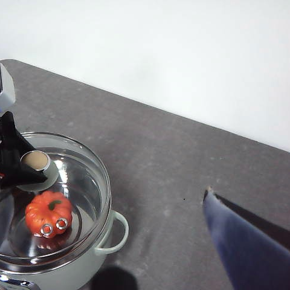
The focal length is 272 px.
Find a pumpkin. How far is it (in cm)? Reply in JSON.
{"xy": [48, 213], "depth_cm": 45.0}
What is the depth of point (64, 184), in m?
0.539
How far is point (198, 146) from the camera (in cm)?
73.6
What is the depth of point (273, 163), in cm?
70.3
